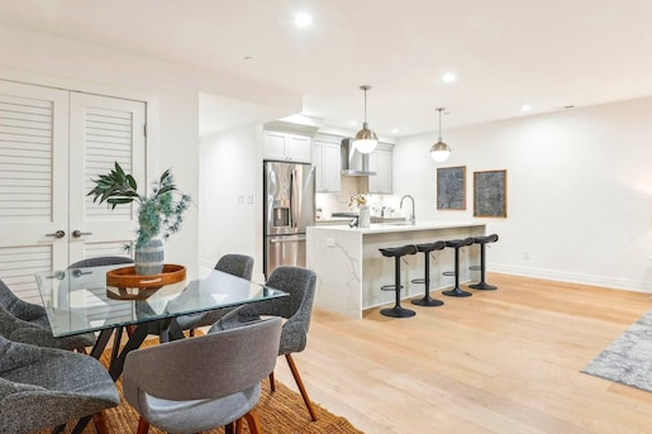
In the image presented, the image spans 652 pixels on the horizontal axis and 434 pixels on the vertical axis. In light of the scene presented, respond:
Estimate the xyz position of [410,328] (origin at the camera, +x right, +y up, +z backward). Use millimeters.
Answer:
(819, -1066, -3910)

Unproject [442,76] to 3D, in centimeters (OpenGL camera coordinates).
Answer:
(127, 154, -428)

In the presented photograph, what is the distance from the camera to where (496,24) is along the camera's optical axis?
2992 millimetres

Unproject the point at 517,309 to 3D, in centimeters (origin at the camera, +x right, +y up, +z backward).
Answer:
(217, -104, -457)

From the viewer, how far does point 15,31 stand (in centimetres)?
309

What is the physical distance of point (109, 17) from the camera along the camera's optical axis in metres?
2.91

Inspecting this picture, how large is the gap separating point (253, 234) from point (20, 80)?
324 cm

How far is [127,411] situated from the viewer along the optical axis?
243 cm

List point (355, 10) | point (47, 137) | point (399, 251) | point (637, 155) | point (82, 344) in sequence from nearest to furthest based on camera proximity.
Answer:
1. point (82, 344)
2. point (355, 10)
3. point (47, 137)
4. point (399, 251)
5. point (637, 155)

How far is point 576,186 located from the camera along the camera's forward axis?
5852mm

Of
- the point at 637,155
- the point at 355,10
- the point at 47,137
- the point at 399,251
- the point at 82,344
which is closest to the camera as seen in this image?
the point at 82,344

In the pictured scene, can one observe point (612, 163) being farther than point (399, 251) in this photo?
Yes

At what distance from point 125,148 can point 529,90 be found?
4578mm

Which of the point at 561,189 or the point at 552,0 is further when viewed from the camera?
the point at 561,189

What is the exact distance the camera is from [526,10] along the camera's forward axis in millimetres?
2765

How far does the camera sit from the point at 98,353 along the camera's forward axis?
219cm

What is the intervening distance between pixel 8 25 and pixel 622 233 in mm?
7149

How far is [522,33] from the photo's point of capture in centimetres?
315

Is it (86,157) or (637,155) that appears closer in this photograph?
(86,157)

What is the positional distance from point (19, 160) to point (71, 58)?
0.94 meters

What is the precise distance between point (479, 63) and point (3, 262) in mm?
4502

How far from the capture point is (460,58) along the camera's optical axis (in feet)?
12.3

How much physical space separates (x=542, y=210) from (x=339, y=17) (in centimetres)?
487
